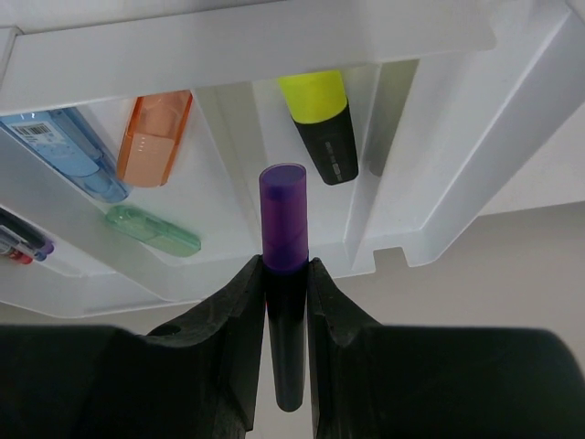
Find the real distance, not the image one, between point (453,136) and point (95,88). [millimetres] Number only.
196
Find the real distance, not the image one, between point (88,188) and point (123,129). [millimetres] Number only.
46
Find the real distance, not the image one, between point (374,126) and point (533,337). [millimetres] Number only.
177
